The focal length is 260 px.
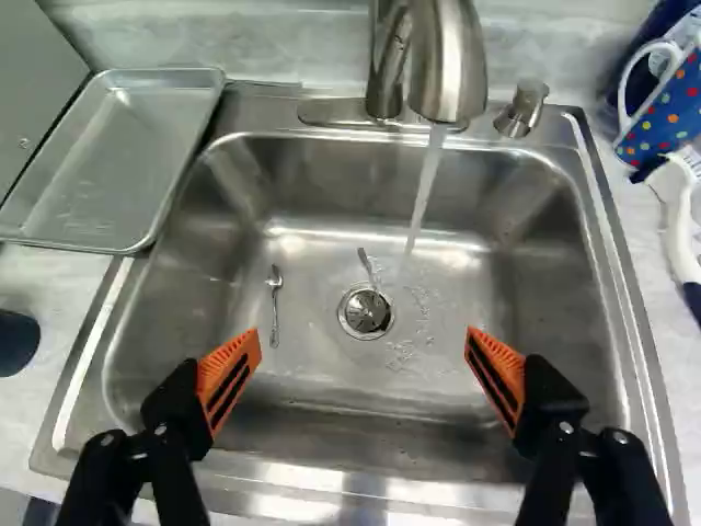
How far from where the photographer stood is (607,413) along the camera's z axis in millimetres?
265

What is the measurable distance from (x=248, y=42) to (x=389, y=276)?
451mm

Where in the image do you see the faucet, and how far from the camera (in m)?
(447,66), 0.156 m

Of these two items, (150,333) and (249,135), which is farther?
(249,135)

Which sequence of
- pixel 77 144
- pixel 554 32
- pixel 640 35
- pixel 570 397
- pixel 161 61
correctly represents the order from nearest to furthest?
pixel 570 397, pixel 640 35, pixel 554 32, pixel 77 144, pixel 161 61

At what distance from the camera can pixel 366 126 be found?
1.281 ft

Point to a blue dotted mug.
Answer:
[667, 103]

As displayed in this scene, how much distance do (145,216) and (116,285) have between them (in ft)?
0.310

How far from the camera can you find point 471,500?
239 millimetres

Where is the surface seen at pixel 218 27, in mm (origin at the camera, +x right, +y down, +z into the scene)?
(-213, -369, 378)

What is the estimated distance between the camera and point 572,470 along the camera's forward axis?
0.088 metres

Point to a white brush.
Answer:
(680, 225)

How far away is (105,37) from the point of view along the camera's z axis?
0.392m

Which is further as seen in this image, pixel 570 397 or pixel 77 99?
pixel 77 99

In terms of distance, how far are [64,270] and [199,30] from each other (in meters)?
0.391

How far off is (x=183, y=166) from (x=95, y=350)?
245 mm

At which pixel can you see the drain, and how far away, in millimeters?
(365,311), 518 millimeters

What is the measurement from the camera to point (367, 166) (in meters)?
0.424

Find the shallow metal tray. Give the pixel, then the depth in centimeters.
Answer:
(115, 160), 37.6 centimeters

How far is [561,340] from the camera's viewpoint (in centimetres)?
34.0

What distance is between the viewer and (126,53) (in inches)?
16.18

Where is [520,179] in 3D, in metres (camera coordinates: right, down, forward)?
(0.244, -0.148, 0.398)
